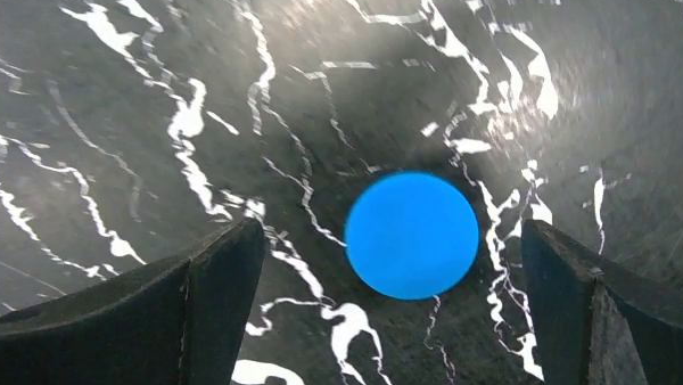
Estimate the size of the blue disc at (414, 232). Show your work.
Physical size ≈ 4.9 cm
Edge pixels: (365, 282), (457, 190)
Size in the image = √((457 − 365)² + (282 − 190)²) = 130 px
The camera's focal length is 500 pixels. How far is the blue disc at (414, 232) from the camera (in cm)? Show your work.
Depth = focal length × physical size ÷ size in the image = 500 × 4.9 ÷ 130 = 18.8 cm
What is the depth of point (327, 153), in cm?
18.1
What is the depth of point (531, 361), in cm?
20.8
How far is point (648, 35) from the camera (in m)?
0.18
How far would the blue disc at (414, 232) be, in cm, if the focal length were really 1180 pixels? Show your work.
Depth = focal length × physical size ÷ size in the image = 1180 × 4.9 ÷ 130 = 44.5 cm
